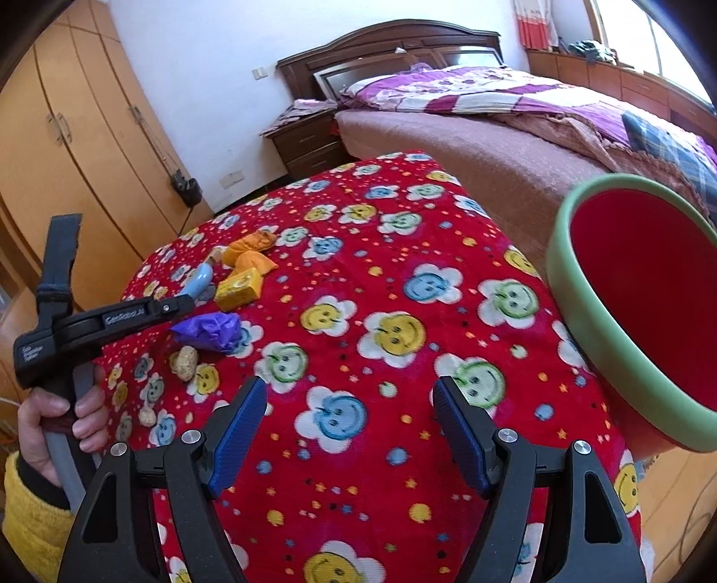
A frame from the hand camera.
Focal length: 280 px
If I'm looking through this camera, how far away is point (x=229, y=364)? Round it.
In camera coordinates, point (x=229, y=364) has a depth of 19 cm.

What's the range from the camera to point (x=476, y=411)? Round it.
The z-distance from the camera to point (x=476, y=411) is 9 cm.

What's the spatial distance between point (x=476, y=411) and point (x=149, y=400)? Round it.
Straight-line distance, point (x=476, y=411) to point (x=149, y=400): 25 cm.

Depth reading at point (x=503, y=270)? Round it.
Point (x=503, y=270) sits 16 cm from the camera.

